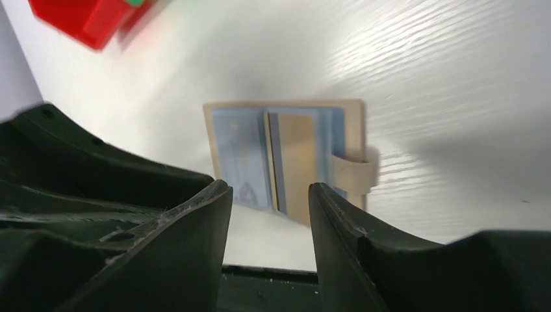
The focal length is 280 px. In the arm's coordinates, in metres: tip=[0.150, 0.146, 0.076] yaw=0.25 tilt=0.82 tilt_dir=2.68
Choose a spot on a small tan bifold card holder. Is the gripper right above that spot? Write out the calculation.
Small tan bifold card holder: at (240, 149)
Where the gripper would land: (333, 151)
Error right in the picture: about -0.090 m
Error up in the picture: about -0.019 m
Picture right, in the arm's axes = (cos(yaw), sin(yaw)) = (cos(0.25), sin(0.25)) = (0.969, 0.247)
Picture up, in the arm's axes = (-sin(yaw), cos(yaw)) = (-0.247, 0.969)
Move = error right * picture right + error up * picture up = -0.090 * (0.969, 0.247) + (-0.019) * (-0.247, 0.969) = (-0.083, -0.041) m
New position = tip + move = (0.150, 0.146) + (-0.083, -0.041) = (0.067, 0.105) m
Distance to move = sqrt((-0.083)^2 + (-0.041)^2) = 0.093 m
Lined up (within 0.02 m)? 0.093 >= 0.02, so no
